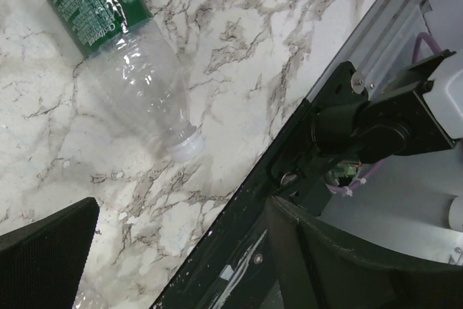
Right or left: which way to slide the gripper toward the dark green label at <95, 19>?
Hmm, left.
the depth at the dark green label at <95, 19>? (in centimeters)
Roughly 20.0 centimetres from the viewpoint.
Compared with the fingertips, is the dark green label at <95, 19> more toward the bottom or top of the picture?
The dark green label at <95, 19> is nearer the top of the picture than the fingertips.
